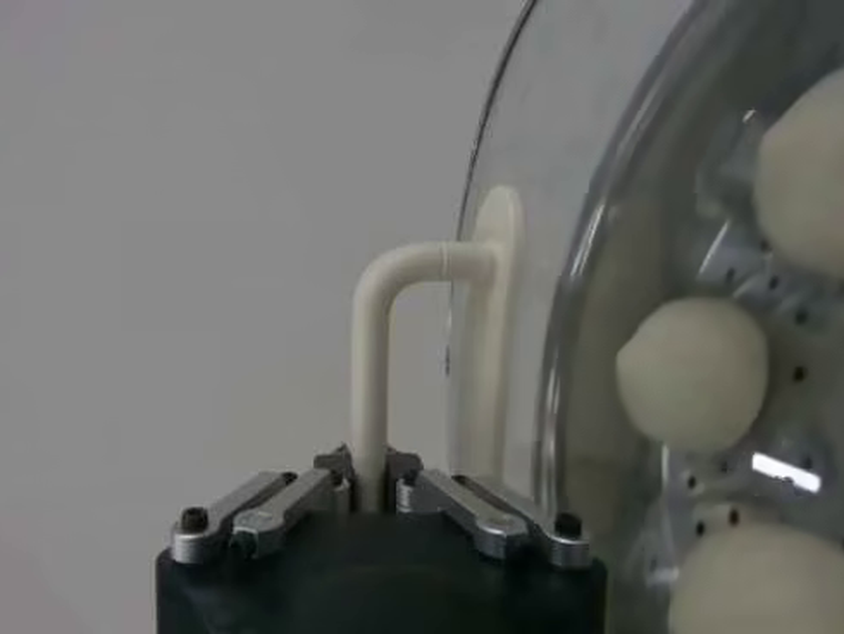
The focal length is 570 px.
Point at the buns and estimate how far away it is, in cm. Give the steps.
Position in the image: (693, 372)
Endpoints: (648, 435), (745, 312)
Size in pixels = sqrt((745 - 648)**2 + (435 - 312)**2) = 157 px
True size ~ 7.0 cm
Distance from the camera = focal length * true size / size in pixels = 570 * 7.0 / 157 = 25.4 cm
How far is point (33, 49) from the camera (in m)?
0.490
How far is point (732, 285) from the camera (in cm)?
26.2
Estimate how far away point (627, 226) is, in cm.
28.6
